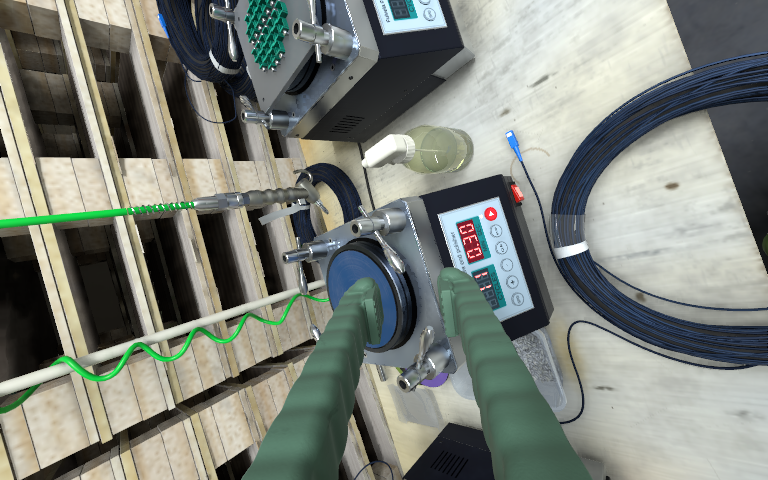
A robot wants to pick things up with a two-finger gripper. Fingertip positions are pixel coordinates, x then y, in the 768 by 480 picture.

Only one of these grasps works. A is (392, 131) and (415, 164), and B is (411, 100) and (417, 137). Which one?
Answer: A

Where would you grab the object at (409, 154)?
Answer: [[381, 179], [418, 128]]

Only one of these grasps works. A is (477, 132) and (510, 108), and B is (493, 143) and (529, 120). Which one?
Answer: B

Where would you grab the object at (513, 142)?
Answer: [[502, 146], [525, 135]]

